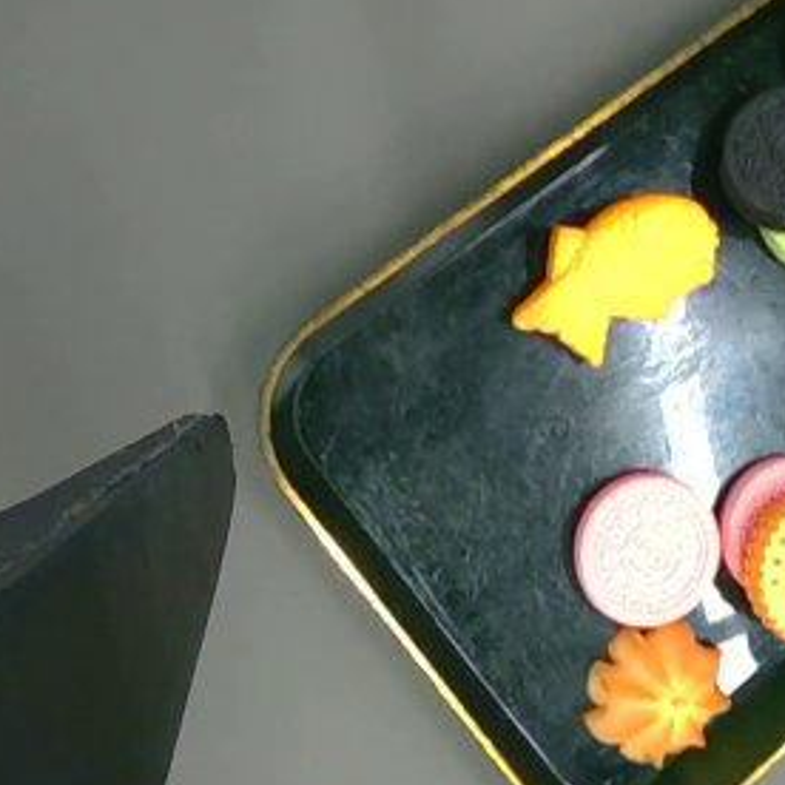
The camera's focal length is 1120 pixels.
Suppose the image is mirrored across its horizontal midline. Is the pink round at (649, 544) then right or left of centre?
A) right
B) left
A
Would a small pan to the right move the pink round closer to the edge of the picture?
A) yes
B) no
B
